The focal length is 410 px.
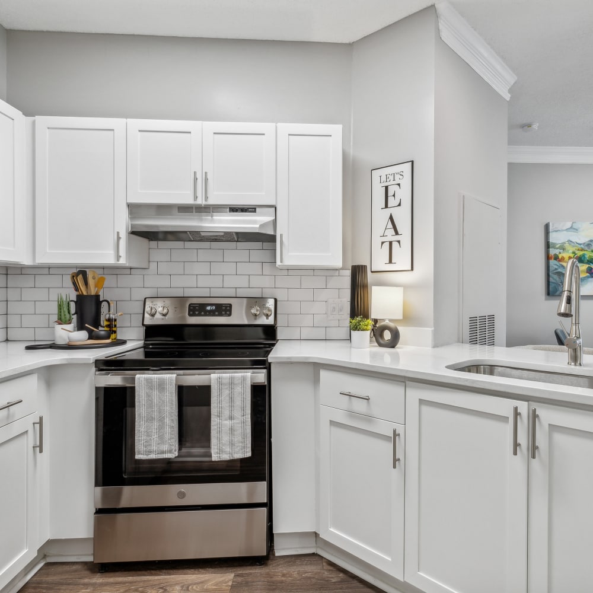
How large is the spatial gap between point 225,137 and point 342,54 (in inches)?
38.5

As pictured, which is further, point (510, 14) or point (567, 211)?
point (567, 211)

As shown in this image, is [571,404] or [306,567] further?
[306,567]

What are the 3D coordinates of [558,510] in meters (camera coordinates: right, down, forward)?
(0.78, 0.63, 1.21)

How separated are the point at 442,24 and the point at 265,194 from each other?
132cm

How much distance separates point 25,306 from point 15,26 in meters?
1.61

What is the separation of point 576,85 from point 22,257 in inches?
154

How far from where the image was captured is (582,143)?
169 inches

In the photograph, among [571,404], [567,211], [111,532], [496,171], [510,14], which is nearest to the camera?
[571,404]

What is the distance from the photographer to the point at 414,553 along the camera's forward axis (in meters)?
1.54

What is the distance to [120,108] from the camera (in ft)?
7.99

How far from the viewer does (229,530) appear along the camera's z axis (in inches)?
71.9

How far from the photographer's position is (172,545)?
1814 mm

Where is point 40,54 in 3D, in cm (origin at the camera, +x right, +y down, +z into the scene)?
(-150, -142, 241)

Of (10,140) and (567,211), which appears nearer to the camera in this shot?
(10,140)

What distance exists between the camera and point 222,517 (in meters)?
1.82

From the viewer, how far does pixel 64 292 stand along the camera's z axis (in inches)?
95.3

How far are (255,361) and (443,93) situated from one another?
177cm

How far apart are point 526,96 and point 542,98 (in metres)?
0.15

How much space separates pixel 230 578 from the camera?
1755 mm

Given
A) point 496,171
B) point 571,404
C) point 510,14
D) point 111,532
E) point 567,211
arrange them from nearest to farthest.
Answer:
point 571,404, point 111,532, point 510,14, point 496,171, point 567,211

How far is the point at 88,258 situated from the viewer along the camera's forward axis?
216cm

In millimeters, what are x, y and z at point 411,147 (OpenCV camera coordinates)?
(632, -821, 2262)
